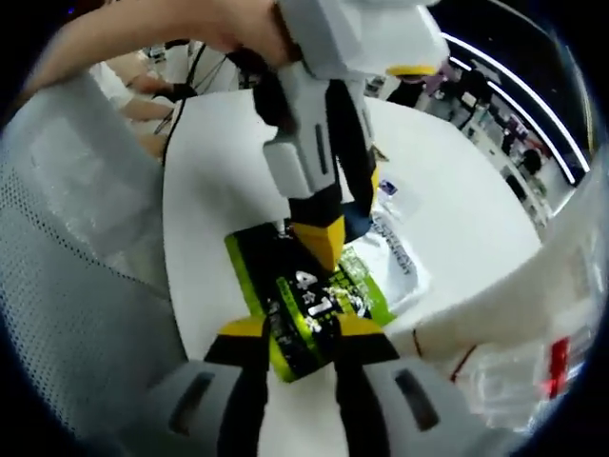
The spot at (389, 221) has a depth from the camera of 195 mm.
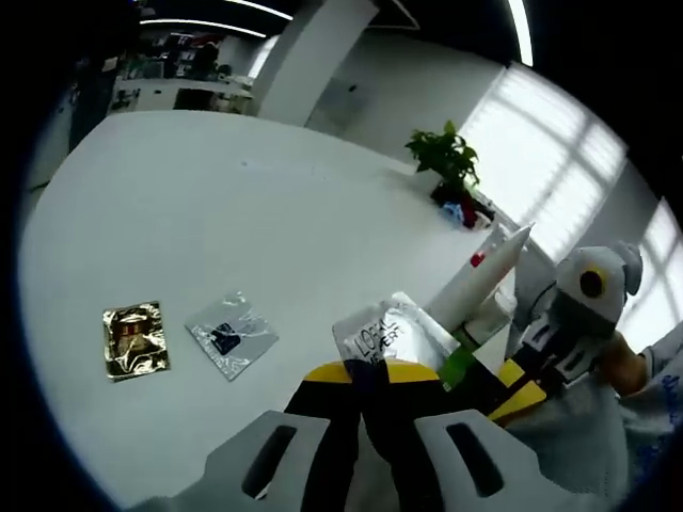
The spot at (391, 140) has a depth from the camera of 2399 mm.
